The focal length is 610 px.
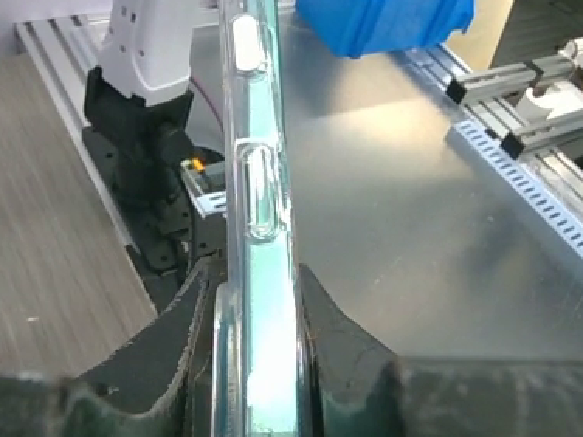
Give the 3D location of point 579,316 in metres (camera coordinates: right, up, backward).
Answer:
(0.297, -0.101, -0.640)

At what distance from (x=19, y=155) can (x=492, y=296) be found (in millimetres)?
502

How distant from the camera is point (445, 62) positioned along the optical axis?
90.8 cm

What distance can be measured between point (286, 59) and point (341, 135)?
15.3 centimetres

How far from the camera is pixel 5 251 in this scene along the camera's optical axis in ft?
1.739

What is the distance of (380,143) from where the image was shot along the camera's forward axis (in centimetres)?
74.9

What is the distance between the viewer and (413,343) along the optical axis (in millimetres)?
570

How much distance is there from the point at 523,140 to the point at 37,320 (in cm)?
60.5

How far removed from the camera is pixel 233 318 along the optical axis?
0.277 ft

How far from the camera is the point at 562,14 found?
3161mm

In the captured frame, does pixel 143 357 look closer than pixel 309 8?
Yes

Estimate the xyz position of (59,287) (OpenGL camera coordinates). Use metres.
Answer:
(-0.200, -0.060, -0.520)

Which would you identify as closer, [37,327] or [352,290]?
[37,327]

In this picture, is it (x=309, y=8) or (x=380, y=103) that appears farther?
(x=309, y=8)

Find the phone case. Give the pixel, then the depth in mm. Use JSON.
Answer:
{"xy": [255, 132], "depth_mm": 107}

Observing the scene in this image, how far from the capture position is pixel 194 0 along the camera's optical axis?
0.435 meters

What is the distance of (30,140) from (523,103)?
0.652 meters

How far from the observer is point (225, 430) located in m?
0.074
